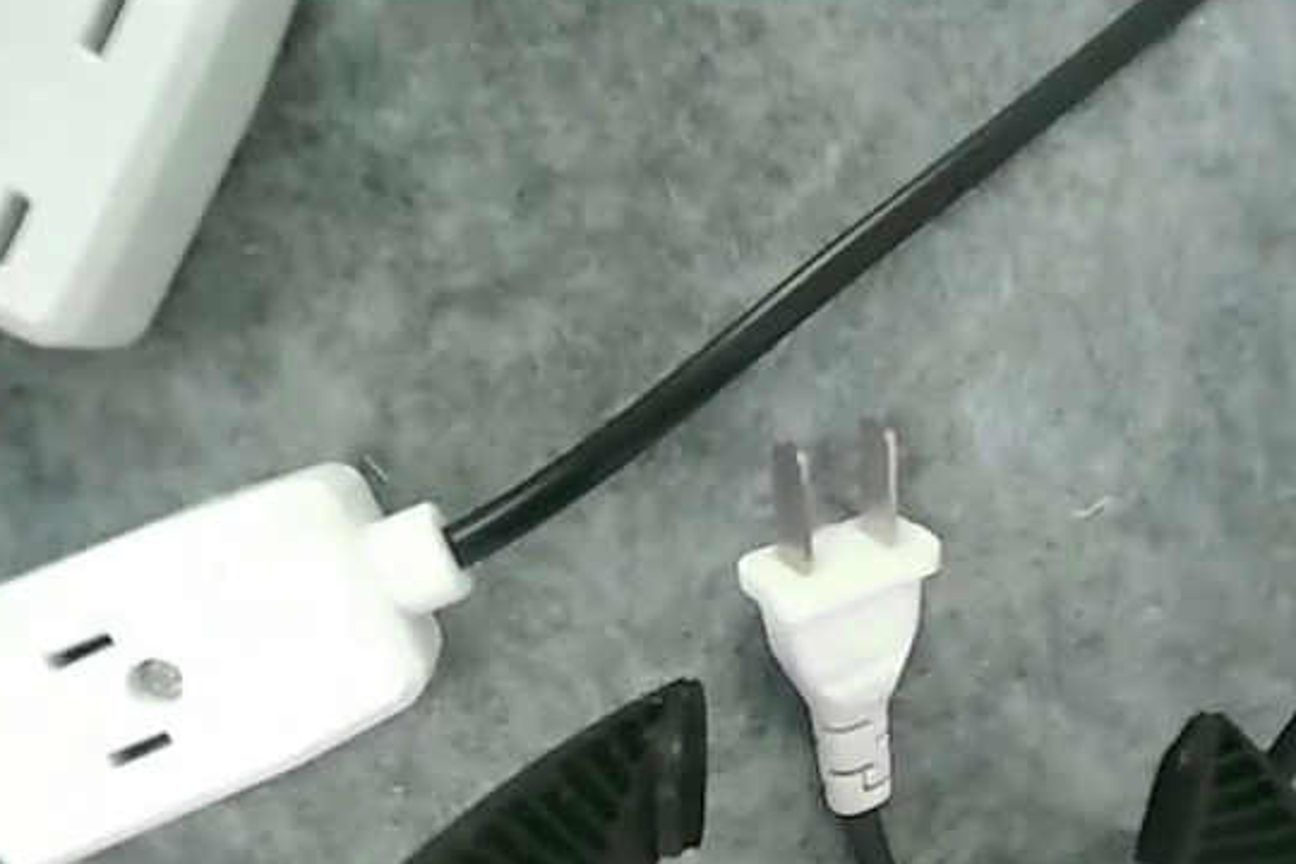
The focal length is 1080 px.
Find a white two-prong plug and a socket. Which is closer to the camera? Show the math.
White two-prong plug: pixel (836, 589), depth: about 13.4 cm
Socket: pixel (130, 68), depth: about 10.4 cm
Depths: 10.4 < 13.4
Closer: socket
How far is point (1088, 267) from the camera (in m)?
0.142
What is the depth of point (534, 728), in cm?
14.3
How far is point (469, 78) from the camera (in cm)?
12.6
